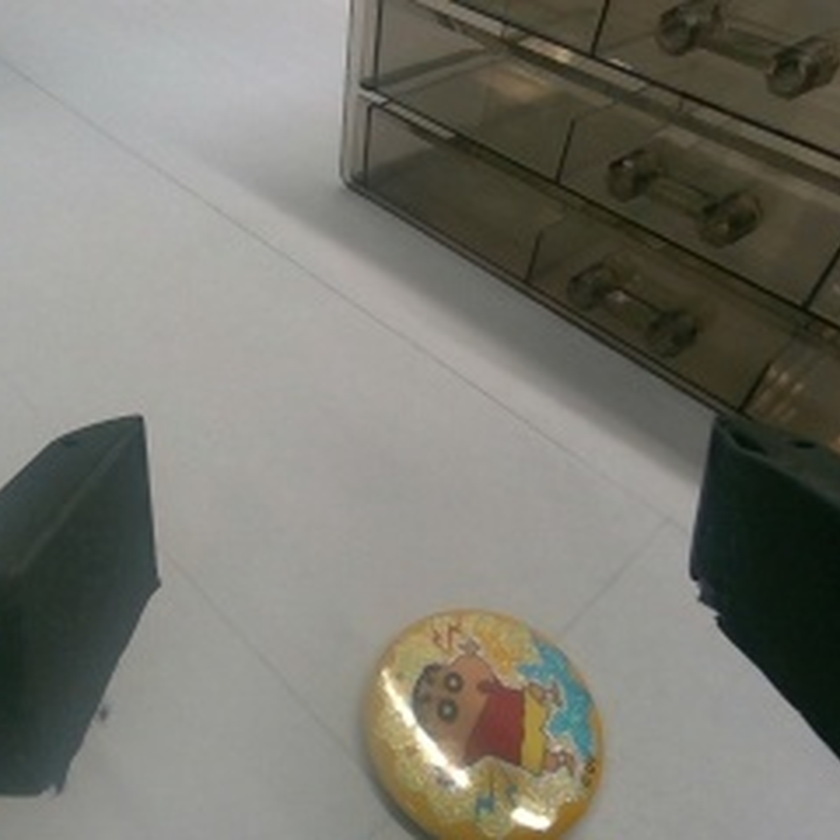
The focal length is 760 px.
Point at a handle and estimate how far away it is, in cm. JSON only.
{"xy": [726, 215], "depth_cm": 17.8}
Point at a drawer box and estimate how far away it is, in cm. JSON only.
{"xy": [652, 299], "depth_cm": 20.2}
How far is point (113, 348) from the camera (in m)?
0.208
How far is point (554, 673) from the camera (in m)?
0.145
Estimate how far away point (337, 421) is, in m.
0.194
